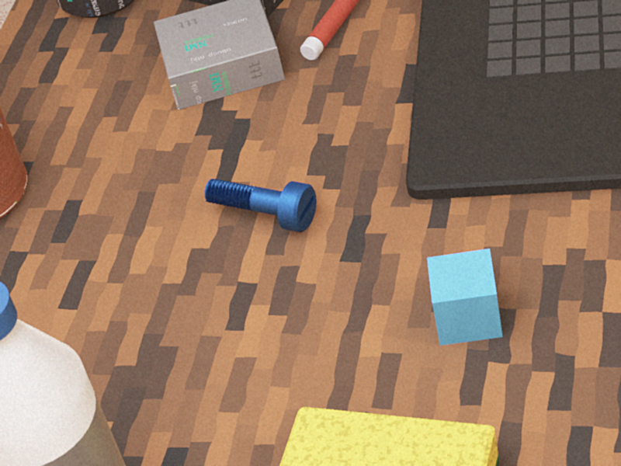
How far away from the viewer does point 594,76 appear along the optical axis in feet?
3.341

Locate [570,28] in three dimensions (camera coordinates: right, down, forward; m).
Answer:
(0.174, -0.137, 1.058)

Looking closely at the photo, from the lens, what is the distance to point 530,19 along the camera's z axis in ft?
3.512

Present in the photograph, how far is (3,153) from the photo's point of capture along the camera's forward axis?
101.7 centimetres

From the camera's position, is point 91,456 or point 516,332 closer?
point 91,456

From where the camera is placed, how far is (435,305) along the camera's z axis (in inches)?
34.32

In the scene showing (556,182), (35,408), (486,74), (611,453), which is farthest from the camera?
(486,74)

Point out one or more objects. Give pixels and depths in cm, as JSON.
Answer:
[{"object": "bolt", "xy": [268, 201], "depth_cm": 97.5}]

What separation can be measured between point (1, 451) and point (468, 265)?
0.965ft

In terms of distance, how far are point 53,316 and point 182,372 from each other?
0.337ft

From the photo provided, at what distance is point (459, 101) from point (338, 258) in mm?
144

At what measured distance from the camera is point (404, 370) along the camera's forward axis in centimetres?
88.6

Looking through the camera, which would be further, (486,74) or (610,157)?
(486,74)

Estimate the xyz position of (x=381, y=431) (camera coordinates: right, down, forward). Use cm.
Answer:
(3.7, 10.3, 82.1)

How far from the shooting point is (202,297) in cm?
95.6

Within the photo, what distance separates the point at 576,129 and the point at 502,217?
78mm

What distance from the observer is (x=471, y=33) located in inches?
42.25

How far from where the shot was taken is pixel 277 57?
107.8 centimetres
